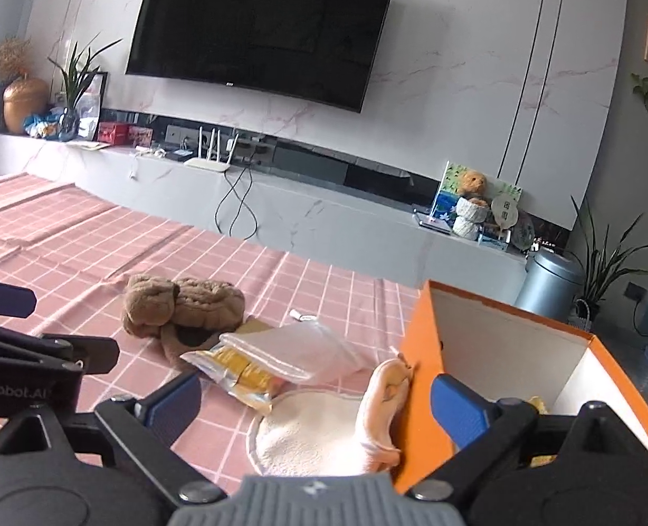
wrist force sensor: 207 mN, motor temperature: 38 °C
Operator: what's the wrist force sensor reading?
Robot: The wrist force sensor reads 207 mN.
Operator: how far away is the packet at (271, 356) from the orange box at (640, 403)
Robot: 0.34 m
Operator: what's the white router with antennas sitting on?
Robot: the ledge below the tv
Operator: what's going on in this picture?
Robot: Black gripper parts reach in over a pink checked cloth holding a brown fuzzy item, plastic packaging, a cream fluffy item and an orange box, with a tv on a marble-look wall behind.
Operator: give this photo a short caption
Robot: A robot gripper faces a pink checked tablecloth with an open orange box and some soft items in a living room.
